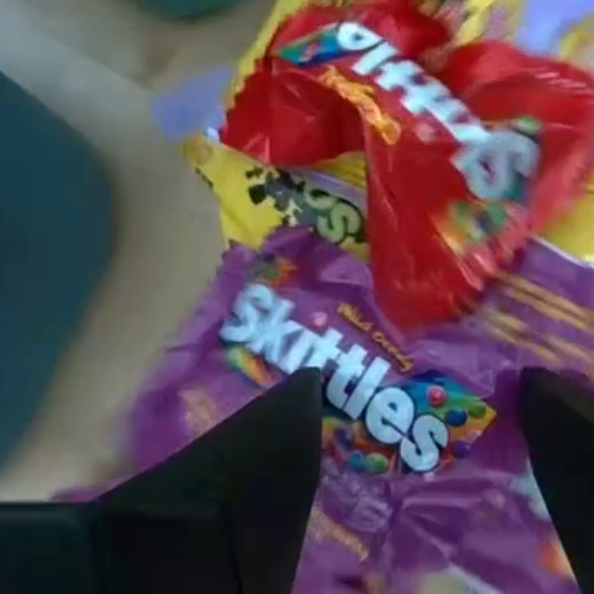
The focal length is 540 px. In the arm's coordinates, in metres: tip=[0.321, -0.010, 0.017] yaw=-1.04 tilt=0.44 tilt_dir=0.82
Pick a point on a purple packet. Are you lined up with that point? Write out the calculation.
Purple packet: at (375, 396)
Spot straight below the gripper: (428, 395)
Gap right in the image ≈ -0.010 m
Gap up in the image ≈ 0.000 m
Image right, in the arm's axes = (cos(yaw), sin(yaw)) = (cos(-1.04), sin(-1.04)) = (0.506, -0.862)
Image up, in the arm's axes = (-sin(yaw), cos(yaw)) = (0.862, 0.506)
Move = gap right * image right + gap up * image up = -0.010 * (0.506, -0.862) + 0.000 * (0.862, 0.506) = (-0.005, 0.009) m
New position = tip + move = (0.321, -0.010) + (-0.005, 0.009) = (0.316, -0.001) m
Distance to move = sqrt((-0.005)^2 + 0.009^2) = 0.010 m
Lined up (within 0.02 m)? 0.010 < 0.02, so yes
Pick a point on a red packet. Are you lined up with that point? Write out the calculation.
Red packet: at (424, 150)
Spot straight below the gripper: (428, 395)
Gap right in the image ≈ 0.000 m
Gap up in the image ≈ 0.046 m
Image right, in the arm's axes = (cos(yaw), sin(yaw)) = (cos(-1.04), sin(-1.04)) = (0.506, -0.862)
Image up, in the arm's axes = (-sin(yaw), cos(yaw)) = (0.862, 0.506)
Move = gap right * image right + gap up * image up = 0.000 * (0.506, -0.862) + 0.046 * (0.862, 0.506) = (0.040, 0.023) m
New position = tip + move = (0.321, -0.010) + (0.040, 0.023) = (0.361, 0.013) m
Distance to move = sqrt(0.040^2 + 0.023^2) = 0.046 m
Lined up (within 0.02 m)? 0.046 >= 0.02, so no
